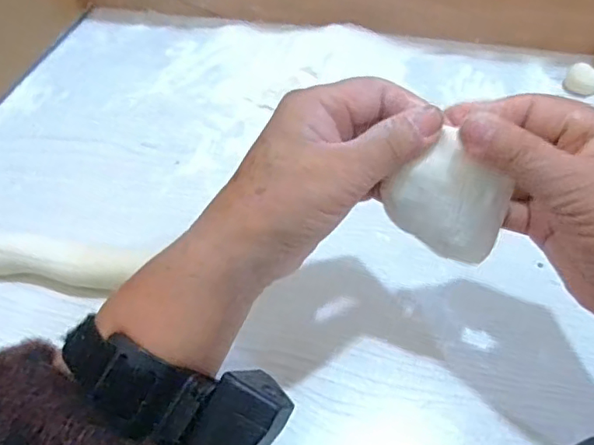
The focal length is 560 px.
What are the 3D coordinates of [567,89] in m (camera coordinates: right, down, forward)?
(0.233, -0.114, 0.482)

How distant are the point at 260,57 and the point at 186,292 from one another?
325 mm

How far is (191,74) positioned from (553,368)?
1.268 feet

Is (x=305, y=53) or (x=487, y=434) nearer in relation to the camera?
(x=487, y=434)

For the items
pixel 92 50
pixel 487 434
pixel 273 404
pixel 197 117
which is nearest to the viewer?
pixel 273 404

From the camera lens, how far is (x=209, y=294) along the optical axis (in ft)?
0.850

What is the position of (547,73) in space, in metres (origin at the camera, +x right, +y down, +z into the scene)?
(0.223, -0.133, 0.497)

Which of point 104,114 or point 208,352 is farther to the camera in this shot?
point 104,114

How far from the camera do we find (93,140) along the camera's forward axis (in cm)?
47.4

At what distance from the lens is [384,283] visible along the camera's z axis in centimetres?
37.5

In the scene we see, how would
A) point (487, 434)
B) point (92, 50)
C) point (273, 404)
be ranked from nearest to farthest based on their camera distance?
point (273, 404) → point (487, 434) → point (92, 50)

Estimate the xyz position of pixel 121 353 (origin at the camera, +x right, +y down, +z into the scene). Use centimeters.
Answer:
(-7.8, 5.8, 24.7)

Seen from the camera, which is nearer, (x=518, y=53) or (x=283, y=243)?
(x=283, y=243)

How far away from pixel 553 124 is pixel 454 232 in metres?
0.069

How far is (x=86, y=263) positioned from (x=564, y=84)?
418mm

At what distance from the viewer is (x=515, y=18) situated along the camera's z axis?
1.672 feet

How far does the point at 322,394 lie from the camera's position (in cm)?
33.1

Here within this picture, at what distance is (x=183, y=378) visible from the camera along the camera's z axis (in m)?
0.255

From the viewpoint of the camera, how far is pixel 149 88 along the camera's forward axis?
512 mm

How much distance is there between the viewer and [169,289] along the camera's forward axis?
256 millimetres

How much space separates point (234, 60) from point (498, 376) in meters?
0.360

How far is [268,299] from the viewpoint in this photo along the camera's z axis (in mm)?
363

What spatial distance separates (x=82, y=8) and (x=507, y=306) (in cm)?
50.1
